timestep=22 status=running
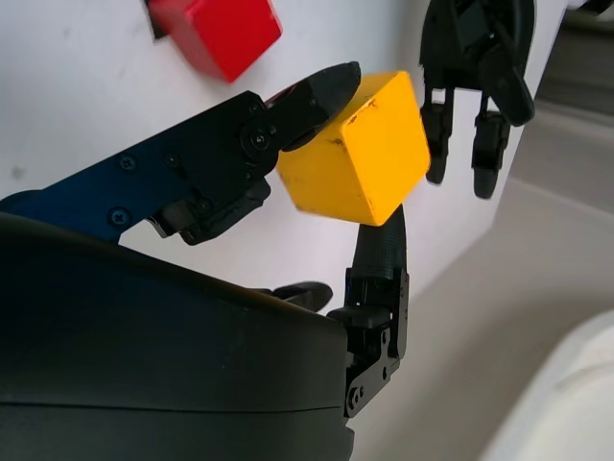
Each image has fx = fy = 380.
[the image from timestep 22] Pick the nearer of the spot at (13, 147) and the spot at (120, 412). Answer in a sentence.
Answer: The nearer one is the spot at (120, 412).
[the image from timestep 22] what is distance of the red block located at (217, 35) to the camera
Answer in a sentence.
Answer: That's 20.4 cm.
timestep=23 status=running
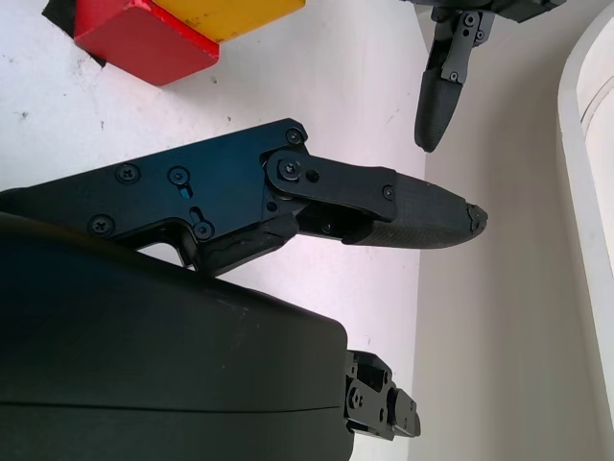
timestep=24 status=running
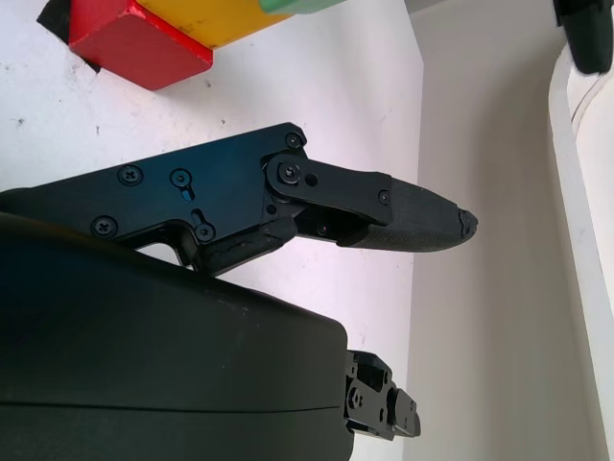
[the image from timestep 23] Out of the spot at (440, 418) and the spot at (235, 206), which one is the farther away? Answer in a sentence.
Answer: That would be the spot at (440, 418).
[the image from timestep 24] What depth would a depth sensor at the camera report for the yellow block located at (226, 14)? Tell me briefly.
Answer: 16.2 cm or so.
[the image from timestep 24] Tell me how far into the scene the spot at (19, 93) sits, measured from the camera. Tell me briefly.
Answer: Close to 15.4 cm.
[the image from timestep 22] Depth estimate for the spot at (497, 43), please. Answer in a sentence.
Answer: I'd say 27.3 cm.
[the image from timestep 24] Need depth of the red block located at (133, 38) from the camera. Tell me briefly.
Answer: Approximately 16.8 cm.
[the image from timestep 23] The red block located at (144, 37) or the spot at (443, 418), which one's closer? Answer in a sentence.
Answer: That's the red block located at (144, 37).
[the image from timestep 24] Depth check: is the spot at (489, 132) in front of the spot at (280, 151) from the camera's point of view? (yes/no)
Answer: no
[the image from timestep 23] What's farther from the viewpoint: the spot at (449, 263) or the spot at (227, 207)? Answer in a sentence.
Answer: The spot at (449, 263) is further away.
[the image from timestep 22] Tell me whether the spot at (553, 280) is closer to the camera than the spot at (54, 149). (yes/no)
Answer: no
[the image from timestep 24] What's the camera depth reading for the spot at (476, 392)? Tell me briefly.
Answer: Around 72.1 cm.
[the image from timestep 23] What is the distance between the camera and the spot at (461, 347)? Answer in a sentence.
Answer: That's 76.6 cm.
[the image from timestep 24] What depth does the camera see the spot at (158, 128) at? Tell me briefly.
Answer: Around 21.5 cm.
